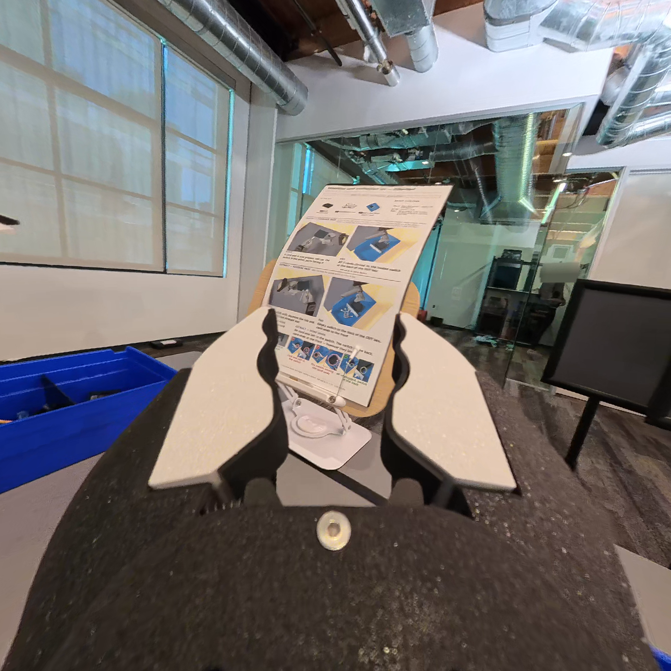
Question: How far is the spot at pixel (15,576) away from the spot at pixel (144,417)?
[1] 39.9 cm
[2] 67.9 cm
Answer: 1

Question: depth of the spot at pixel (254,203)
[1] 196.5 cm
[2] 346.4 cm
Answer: 2

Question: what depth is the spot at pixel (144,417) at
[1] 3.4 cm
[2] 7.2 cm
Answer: 2

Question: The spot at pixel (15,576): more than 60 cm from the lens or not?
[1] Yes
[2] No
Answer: 2

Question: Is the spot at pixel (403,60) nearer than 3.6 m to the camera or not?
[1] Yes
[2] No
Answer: 1

